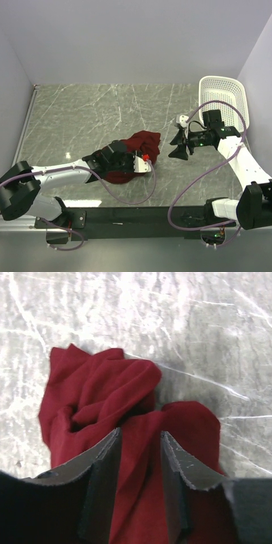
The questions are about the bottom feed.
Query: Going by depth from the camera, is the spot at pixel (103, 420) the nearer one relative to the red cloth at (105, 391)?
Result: yes
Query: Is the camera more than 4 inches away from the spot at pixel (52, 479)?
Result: no
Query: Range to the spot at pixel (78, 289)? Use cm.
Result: 31.3
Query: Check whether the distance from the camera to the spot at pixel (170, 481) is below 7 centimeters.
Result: no
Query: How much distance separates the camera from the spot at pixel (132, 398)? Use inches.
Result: 7.0
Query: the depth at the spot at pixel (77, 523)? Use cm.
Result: 6.8
